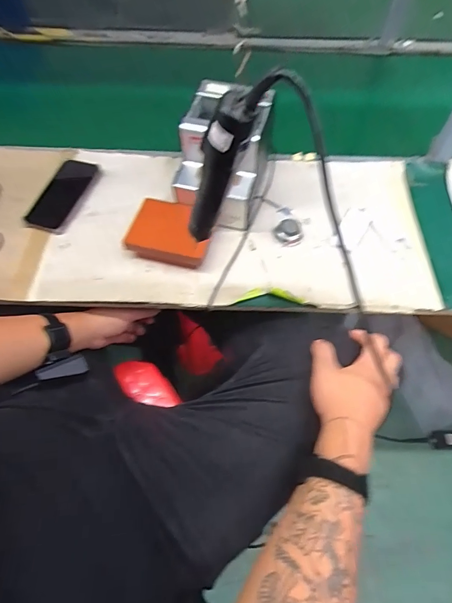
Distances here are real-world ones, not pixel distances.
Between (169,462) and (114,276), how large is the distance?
0.307 meters

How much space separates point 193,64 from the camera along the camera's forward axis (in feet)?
3.542

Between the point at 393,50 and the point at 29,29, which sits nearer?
the point at 393,50

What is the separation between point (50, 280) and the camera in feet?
2.016

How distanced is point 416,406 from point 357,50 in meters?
1.059

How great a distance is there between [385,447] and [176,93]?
3.900 feet

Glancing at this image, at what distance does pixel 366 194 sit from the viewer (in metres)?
0.694

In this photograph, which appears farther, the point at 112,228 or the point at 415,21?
the point at 415,21

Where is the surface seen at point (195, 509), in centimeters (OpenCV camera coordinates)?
(-3.6, 24.2, 44.3)

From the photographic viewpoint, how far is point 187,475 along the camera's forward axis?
0.459m

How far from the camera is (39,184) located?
2.482 ft

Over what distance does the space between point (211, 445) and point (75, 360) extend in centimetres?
24.9

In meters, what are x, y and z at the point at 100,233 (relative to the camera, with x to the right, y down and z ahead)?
(-0.223, -0.121, 0.679)

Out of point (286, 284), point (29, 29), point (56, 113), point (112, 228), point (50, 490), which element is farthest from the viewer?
point (29, 29)

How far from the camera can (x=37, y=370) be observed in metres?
0.548

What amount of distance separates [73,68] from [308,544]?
52.31 inches

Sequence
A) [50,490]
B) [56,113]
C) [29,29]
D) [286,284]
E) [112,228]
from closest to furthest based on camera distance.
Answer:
[50,490]
[286,284]
[112,228]
[56,113]
[29,29]

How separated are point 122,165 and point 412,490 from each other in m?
1.186

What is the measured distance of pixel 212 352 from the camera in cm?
122.8

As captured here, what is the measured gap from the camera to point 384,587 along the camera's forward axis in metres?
1.089

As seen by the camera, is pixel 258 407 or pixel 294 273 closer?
pixel 258 407

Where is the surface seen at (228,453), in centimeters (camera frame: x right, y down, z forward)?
(0.3, 18.6, 46.7)

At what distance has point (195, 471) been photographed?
18.18 inches
